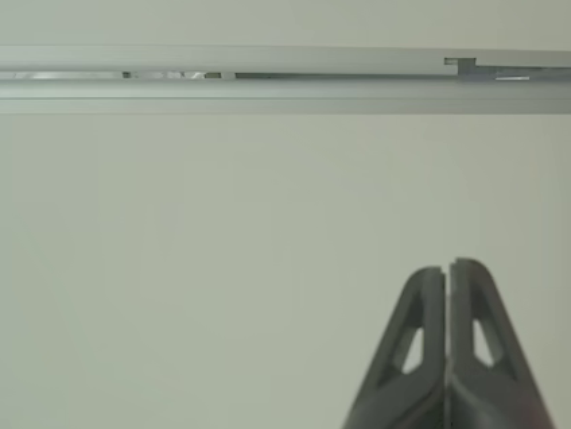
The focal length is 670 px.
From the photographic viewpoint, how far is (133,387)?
3.301 ft

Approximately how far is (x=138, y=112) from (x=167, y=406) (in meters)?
0.44

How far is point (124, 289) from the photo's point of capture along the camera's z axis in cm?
92.2

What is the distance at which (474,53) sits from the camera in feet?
2.28

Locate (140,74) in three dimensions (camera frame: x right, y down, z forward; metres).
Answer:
(-0.152, -0.151, 0.779)

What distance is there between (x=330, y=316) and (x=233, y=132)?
0.28 metres

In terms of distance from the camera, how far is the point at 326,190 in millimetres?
809

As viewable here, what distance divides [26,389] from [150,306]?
24.7cm

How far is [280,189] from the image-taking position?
2.680 feet

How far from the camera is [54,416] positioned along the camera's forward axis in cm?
105.6

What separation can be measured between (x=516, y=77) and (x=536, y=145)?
0.08 m

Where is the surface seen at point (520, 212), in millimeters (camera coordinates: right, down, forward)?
(280, -3, 765)

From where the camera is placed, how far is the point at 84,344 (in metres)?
0.98

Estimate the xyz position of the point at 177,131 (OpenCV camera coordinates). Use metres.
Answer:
(-0.118, -0.094, 0.804)

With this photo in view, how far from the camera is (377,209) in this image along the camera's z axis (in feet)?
2.65

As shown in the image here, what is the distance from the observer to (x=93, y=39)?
0.77 metres

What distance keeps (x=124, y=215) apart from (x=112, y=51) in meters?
0.20
